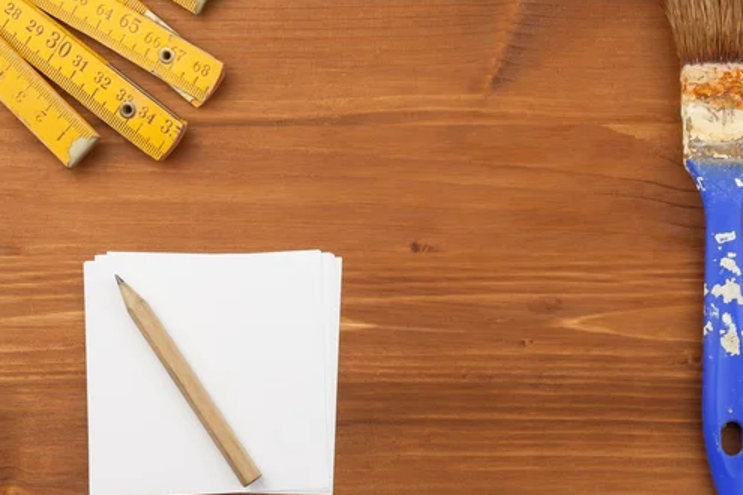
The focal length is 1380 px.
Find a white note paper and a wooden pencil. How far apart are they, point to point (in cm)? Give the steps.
White note paper: pixel (231, 359), depth ≈ 50.5 cm
Wooden pencil: pixel (189, 384), depth ≈ 49.8 cm
Offset in the image plane ≈ 1.7 cm
Depth offset = 50.5 − 49.8 = 0.7 cm
Straight-line distance = √(offset in the image plane² + depth offset²) = √(1.7² + 0.7²) = 1.8 cm
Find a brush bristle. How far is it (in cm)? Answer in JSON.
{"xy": [718, 18], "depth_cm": 49.7}
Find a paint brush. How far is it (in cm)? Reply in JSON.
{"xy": [722, 188], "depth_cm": 49.8}
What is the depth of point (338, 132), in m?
0.514
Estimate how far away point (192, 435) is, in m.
0.502
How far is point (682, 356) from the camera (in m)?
0.504
